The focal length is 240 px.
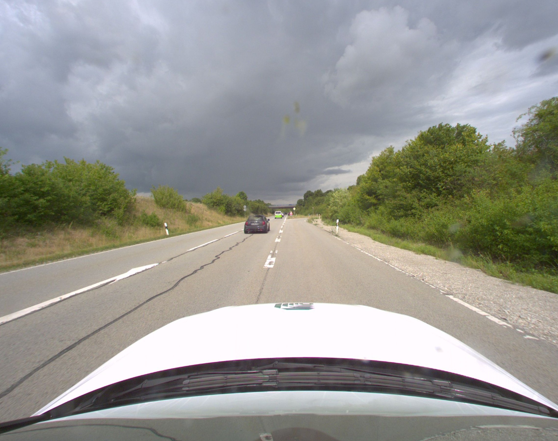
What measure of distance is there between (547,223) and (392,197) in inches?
513

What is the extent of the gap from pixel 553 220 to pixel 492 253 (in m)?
2.55

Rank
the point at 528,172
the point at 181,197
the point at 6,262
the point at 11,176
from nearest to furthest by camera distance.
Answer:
1. the point at 528,172
2. the point at 6,262
3. the point at 11,176
4. the point at 181,197

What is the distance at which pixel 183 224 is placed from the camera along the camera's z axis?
1121 inches

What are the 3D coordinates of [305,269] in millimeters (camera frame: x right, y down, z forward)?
(707, 1235, 6135)

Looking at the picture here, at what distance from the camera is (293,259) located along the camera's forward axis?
7.59m

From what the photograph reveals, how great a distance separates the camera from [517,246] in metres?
6.36

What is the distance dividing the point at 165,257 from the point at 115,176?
17.0 m

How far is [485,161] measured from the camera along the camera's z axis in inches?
490

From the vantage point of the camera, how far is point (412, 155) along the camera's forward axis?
599 inches

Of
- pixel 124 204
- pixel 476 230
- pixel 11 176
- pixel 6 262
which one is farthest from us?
pixel 124 204

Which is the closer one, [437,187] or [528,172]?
[528,172]

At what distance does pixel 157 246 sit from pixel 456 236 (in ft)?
42.6

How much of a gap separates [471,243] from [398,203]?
25.2 ft

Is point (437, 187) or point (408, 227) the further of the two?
point (437, 187)

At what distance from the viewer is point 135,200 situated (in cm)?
2388

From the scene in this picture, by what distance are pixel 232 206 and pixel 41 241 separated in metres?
46.1

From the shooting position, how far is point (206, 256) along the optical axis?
8.51 meters

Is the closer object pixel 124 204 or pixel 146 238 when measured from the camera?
pixel 146 238

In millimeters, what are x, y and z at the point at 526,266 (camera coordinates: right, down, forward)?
(6402, 1181, 5874)

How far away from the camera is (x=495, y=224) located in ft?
22.5

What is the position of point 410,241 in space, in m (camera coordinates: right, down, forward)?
(6.61, 1.01, 11.67)

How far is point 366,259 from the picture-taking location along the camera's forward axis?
7083mm
